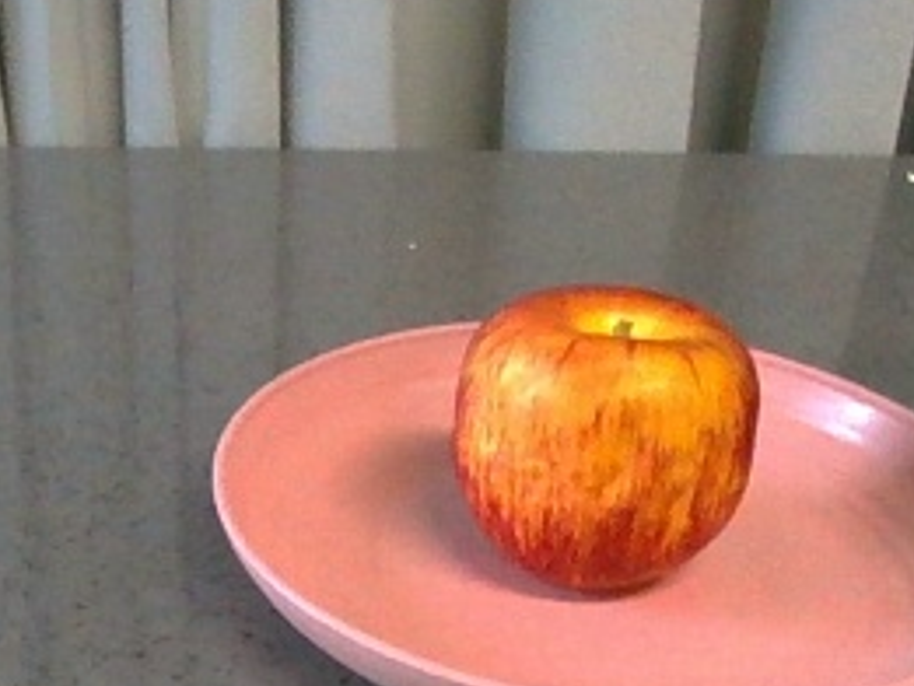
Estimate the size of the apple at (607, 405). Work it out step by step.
Physical size ≈ 7.2 cm
Edges: (592, 588), (617, 288)
Size in the image = √((617 - 592)² + (588 - 288)²) = 301 px
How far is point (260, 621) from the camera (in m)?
0.337
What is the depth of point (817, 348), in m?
0.499
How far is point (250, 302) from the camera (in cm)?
53.1
